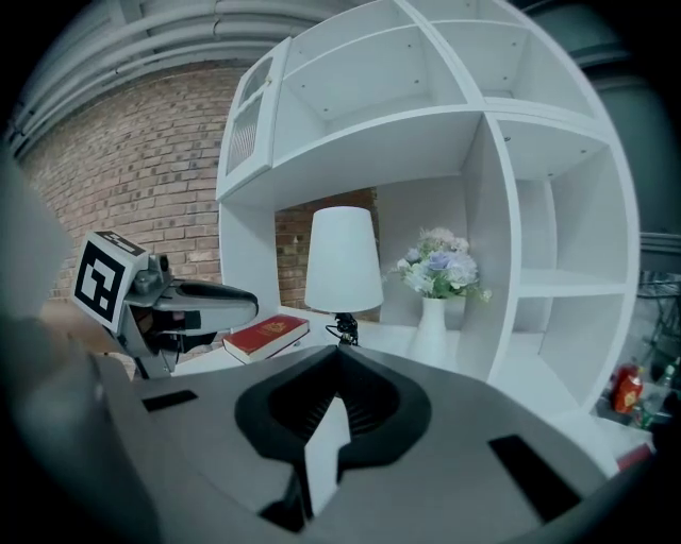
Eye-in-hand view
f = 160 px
range to the lamp at (x=342, y=260): 0.248 m
estimated depth of the spot at (x=325, y=330): 0.555 m
which nearer the spot at (x=311, y=271) vs the spot at (x=199, y=264): The spot at (x=311, y=271)
